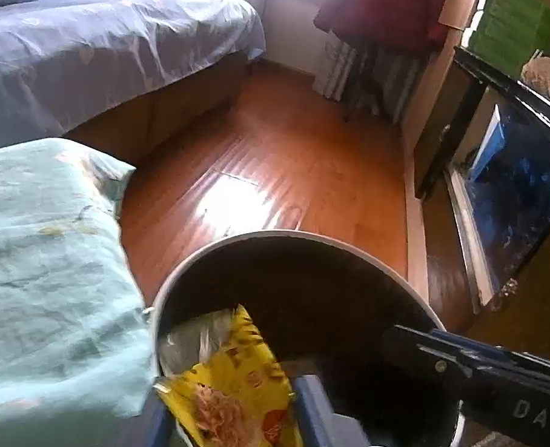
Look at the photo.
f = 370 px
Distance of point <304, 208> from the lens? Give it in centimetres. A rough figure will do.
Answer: 117 centimetres.
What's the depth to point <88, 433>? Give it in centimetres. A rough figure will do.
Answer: 11 centimetres.
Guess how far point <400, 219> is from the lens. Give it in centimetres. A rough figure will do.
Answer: 129 centimetres.
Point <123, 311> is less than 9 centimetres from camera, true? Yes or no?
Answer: No.
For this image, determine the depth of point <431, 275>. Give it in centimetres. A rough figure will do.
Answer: 81 centimetres.
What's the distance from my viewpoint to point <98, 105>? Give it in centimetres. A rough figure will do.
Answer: 70 centimetres.
